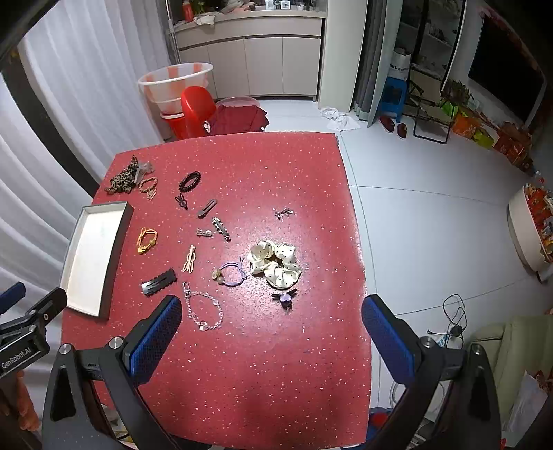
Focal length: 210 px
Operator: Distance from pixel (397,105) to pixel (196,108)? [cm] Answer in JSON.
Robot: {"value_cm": 161.3}
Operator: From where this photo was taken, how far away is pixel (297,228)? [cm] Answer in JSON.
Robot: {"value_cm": 42.3}
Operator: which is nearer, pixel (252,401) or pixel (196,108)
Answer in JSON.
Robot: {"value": "pixel (252,401)"}
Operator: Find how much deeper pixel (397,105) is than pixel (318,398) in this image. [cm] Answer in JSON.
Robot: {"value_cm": 105.0}
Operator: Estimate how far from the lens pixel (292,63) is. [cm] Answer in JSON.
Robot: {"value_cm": 123.3}
